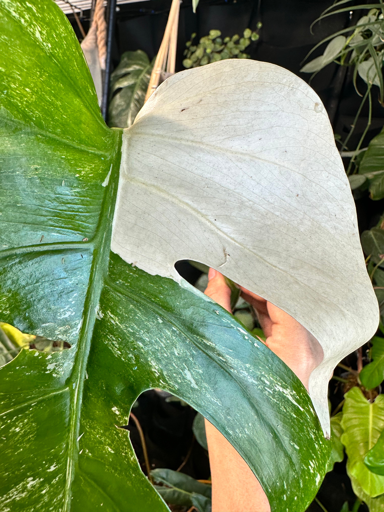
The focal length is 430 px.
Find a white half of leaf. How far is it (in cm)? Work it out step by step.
Location: (250, 200)
Opposite edges: (163, 85), (360, 343)
Apparent size = √((360 − 163)² + (343 − 85)²) = 325 px
Physical size ≈ 20.6 cm
Depth = focal length × physical size / apparent size = 430 × 20.6 / 325 = 27.3 cm
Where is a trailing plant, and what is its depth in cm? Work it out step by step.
Location: (218, 47)
Opposite edges: (183, 60), (258, 37)
Apparent size = √((258 − 183)² + (60 − 37)²) = 78 px
Physical size ≈ 12.0 cm
Depth = focal length × physical size / apparent size = 430 × 12.0 / 78 = 66.2 cm
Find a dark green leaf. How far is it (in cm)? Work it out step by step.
Location: (128, 87)
Opposite edges: (118, 127), (140, 49)
Apparent size = √((140 − 118)² + (127 − 49)²) = 81 px
Physical size ≈ 13.0 cm
Depth = focal length × physical size / apparent size = 430 × 13.0 / 81 = 69.0 cm
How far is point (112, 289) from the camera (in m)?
0.29
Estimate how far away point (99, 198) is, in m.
0.29
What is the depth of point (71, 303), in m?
0.28
